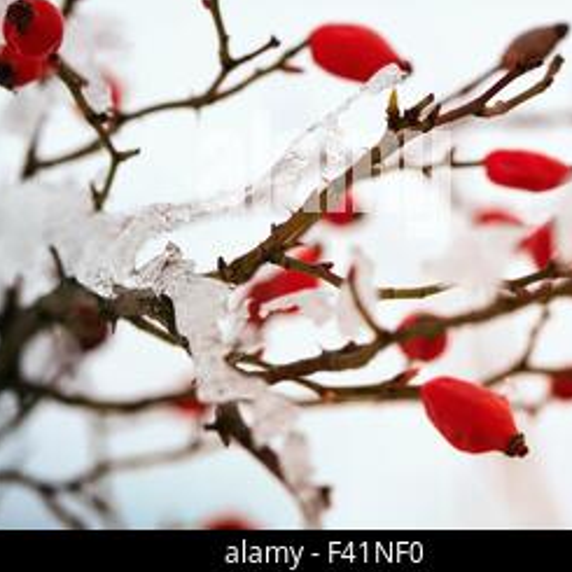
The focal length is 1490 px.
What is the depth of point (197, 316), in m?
0.252
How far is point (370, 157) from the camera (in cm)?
24.7
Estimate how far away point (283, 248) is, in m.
0.259
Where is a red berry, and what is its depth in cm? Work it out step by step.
Position in the image: (472, 416)
Endpoints: (423, 386), (526, 451)
Apparent size = sqrt((526 - 423)^2 + (451 - 386)^2) = 122 px
Actual size ≈ 2.1 cm
Depth = focal length * actual size / apparent size = 1490 * 2.1 / 122 = 25.6 cm
